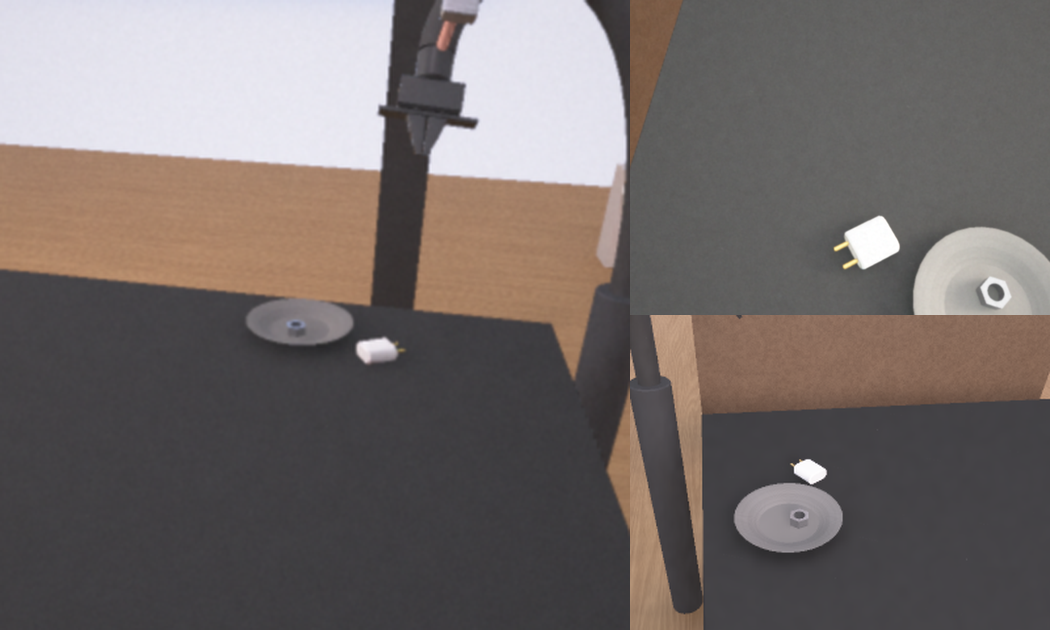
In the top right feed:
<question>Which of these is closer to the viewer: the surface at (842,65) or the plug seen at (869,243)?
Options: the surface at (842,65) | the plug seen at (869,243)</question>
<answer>the plug seen at (869,243)</answer>
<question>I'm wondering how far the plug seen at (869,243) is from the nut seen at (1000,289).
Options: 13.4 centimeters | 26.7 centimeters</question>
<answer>13.4 centimeters</answer>
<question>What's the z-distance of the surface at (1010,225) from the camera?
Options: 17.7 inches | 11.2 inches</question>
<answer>17.7 inches</answer>
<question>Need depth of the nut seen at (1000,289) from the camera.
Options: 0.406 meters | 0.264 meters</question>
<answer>0.406 meters</answer>
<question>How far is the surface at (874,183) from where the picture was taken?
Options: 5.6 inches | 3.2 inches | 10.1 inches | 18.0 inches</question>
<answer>18.0 inches</answer>
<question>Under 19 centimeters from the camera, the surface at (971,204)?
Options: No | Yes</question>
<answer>No</answer>
